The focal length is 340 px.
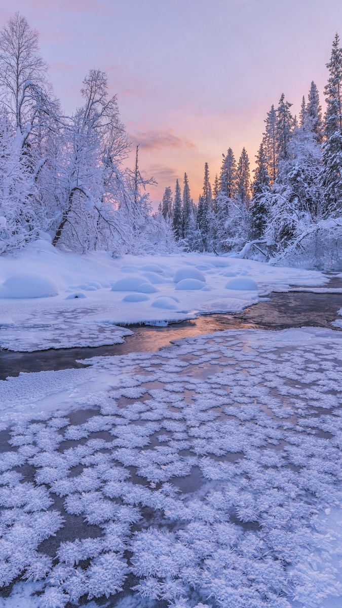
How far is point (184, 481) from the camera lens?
207cm

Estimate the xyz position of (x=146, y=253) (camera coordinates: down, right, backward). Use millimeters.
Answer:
(-3072, -1498, -20234)

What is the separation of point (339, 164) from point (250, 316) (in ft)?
58.0

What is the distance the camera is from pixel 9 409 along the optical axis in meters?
3.03

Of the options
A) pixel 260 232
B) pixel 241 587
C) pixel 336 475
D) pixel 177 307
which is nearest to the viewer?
pixel 241 587

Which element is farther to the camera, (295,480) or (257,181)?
(257,181)

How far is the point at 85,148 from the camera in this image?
556 inches

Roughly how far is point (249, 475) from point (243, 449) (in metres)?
0.30

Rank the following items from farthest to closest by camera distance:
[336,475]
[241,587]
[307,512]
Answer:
1. [336,475]
2. [307,512]
3. [241,587]

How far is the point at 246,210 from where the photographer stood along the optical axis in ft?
121

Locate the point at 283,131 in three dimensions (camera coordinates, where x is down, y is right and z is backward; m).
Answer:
(-18.76, 12.29, -36.47)

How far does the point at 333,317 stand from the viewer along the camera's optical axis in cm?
761

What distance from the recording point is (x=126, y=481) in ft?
6.77

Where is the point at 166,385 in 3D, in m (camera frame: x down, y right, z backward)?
(0.89, -0.04, -3.65)

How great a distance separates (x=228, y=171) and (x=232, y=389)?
156ft

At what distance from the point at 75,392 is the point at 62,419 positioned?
1.91 ft

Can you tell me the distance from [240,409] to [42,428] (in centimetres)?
171

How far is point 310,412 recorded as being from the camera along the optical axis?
9.99 feet

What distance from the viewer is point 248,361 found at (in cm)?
450

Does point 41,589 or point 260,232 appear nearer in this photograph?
point 41,589

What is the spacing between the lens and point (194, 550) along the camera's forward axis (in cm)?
154

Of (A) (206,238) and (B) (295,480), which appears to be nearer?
(B) (295,480)

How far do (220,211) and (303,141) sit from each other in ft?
49.7
